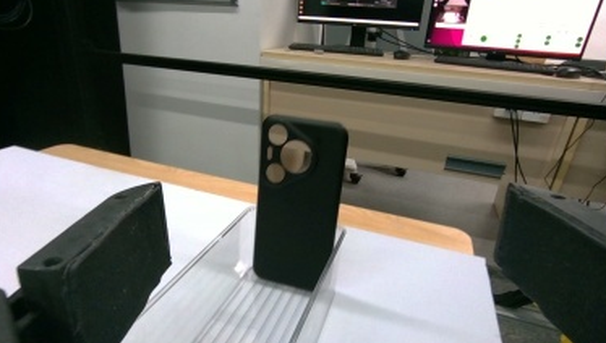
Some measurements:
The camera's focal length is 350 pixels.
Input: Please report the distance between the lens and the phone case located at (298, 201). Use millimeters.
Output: 316 millimeters.
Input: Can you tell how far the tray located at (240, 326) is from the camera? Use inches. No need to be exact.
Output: The camera is 12 inches from the tray located at (240, 326).
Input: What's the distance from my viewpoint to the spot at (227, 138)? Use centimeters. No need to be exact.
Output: I'd say 168 centimeters.
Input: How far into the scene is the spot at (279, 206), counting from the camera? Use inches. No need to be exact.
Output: Somewhere near 13 inches.
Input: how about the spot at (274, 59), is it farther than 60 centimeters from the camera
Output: Yes
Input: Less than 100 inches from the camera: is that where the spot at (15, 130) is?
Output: Yes
